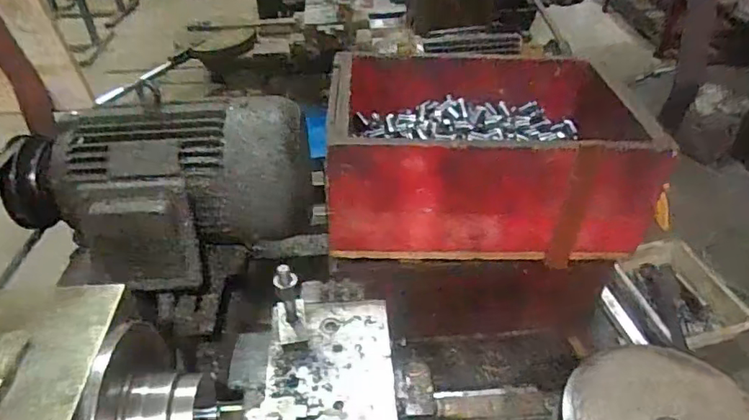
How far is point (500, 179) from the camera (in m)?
0.59
